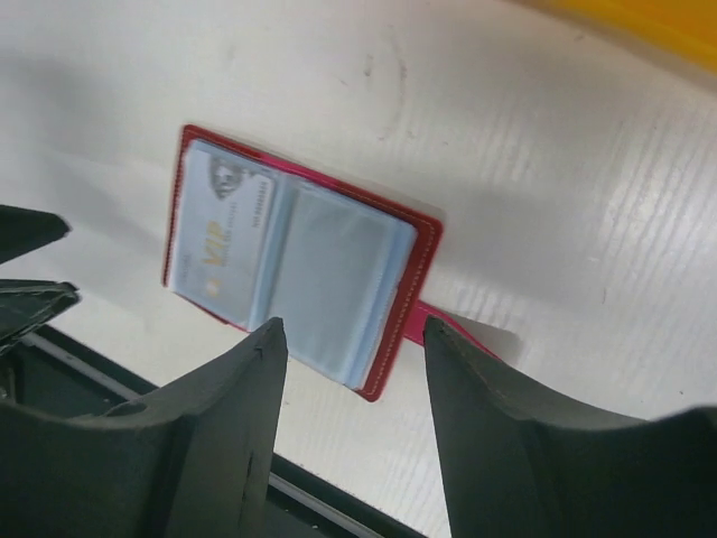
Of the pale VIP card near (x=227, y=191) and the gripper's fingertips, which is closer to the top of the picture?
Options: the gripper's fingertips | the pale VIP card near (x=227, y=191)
the pale VIP card near (x=227, y=191)
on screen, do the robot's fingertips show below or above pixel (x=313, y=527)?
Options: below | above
above
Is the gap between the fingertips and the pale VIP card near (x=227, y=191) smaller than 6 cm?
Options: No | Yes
No
